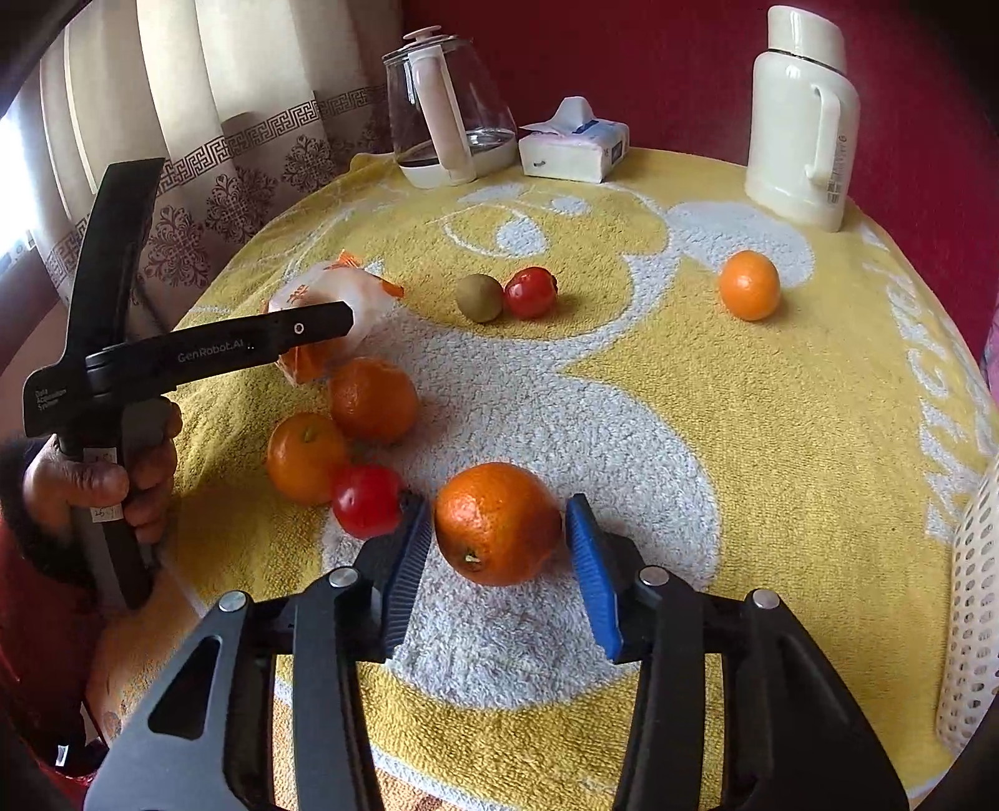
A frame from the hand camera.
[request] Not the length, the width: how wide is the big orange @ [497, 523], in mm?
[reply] 39
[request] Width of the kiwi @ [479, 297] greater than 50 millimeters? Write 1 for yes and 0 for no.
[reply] 0
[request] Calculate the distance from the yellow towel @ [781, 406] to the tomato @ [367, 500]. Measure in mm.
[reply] 186
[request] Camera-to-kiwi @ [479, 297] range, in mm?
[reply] 201
